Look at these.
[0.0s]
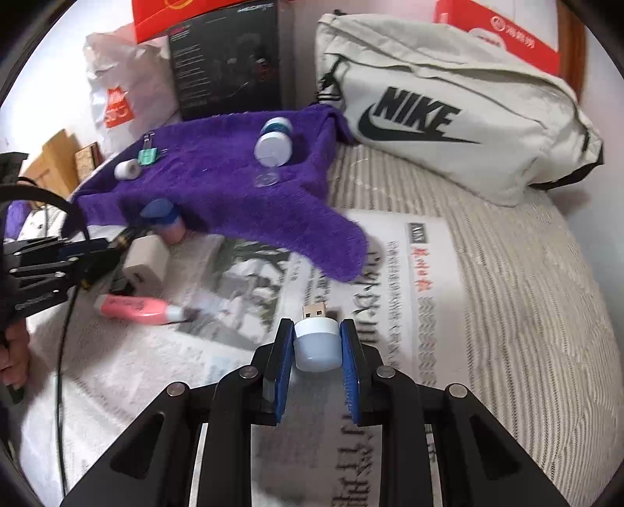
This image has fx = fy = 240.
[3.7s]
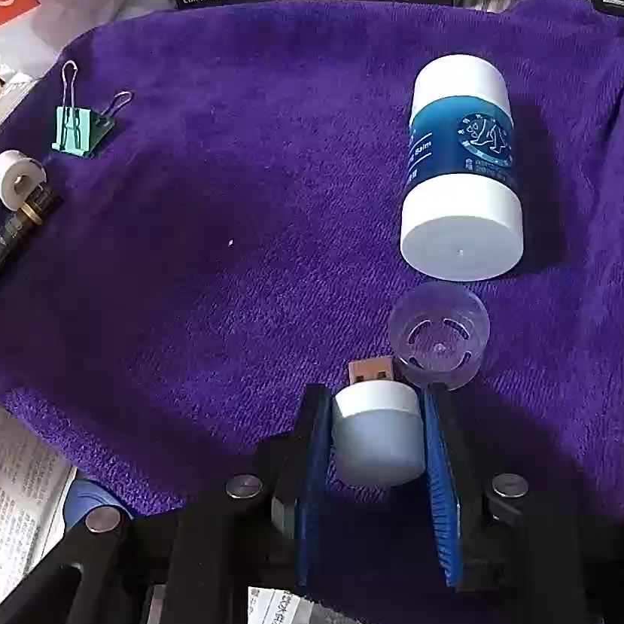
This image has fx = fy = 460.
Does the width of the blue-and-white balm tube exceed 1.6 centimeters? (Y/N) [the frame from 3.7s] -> Y.
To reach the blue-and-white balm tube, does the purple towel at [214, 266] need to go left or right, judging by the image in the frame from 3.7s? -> Right.
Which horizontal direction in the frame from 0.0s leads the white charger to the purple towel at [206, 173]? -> Left.
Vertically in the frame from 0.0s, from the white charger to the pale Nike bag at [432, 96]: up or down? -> Up.
